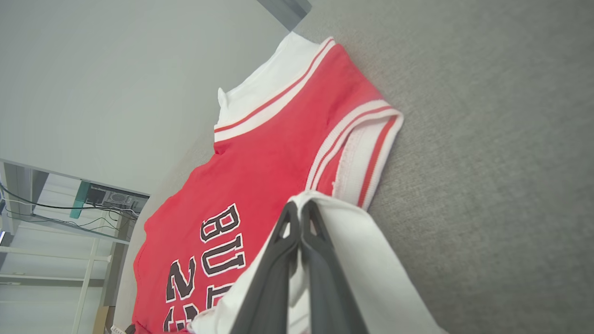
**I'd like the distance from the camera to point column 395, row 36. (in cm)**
14.6 cm

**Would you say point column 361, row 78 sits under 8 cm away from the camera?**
nope

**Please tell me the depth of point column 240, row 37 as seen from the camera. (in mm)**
544 mm

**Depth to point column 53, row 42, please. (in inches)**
20.0 in

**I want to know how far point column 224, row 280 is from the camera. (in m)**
0.177 m

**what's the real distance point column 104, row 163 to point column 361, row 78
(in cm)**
102.0 cm

